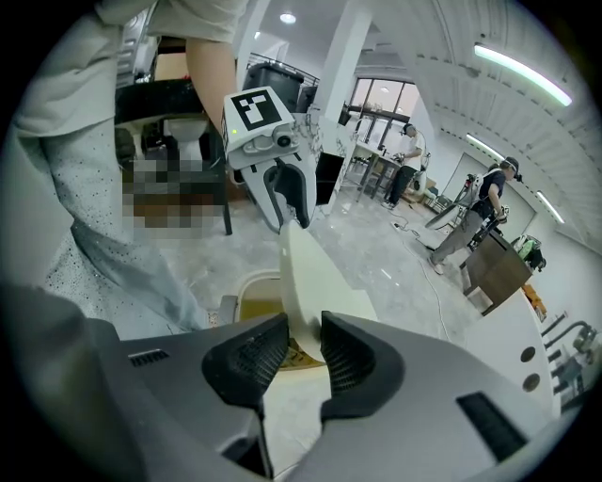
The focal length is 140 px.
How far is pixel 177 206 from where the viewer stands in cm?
90.1

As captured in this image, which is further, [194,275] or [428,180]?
[428,180]

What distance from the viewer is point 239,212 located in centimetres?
112.5

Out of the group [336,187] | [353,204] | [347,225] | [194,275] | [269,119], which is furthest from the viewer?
[353,204]

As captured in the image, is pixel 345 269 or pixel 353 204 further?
pixel 353 204

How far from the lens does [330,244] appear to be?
1123 millimetres

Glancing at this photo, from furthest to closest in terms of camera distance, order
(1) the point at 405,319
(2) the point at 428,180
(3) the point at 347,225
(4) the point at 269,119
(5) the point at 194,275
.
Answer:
(2) the point at 428,180, (3) the point at 347,225, (1) the point at 405,319, (5) the point at 194,275, (4) the point at 269,119

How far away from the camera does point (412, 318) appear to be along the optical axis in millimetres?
744

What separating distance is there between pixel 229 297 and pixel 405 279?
1270mm

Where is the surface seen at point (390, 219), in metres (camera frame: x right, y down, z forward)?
(1.302, -0.357, 1.963)

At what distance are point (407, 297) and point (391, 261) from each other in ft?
1.24

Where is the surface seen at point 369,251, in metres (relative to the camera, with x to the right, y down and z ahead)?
(0.560, 0.074, 1.183)

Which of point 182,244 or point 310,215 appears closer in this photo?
point 310,215

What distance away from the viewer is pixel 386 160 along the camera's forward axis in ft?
6.88

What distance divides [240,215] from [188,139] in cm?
80.7

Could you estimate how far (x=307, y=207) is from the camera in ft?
0.66

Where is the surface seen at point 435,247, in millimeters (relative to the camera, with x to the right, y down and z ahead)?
(2048, 59, 1769)

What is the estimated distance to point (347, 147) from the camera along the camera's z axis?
966mm

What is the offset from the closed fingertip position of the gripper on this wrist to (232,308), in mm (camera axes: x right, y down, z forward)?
(-115, 57, 108)

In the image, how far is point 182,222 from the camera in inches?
33.67

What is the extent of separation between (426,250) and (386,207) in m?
1.14

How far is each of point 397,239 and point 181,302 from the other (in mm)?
1920

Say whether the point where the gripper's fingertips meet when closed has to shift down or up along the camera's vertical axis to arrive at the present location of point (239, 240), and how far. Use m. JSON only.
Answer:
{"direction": "up", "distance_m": 0.072}

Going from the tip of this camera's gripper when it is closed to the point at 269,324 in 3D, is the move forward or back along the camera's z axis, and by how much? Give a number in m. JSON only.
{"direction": "back", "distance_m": 0.020}

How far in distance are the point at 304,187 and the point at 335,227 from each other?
3.863ft

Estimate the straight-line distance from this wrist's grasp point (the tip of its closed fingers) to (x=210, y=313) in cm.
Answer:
64.0

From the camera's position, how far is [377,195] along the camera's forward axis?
2.92 metres
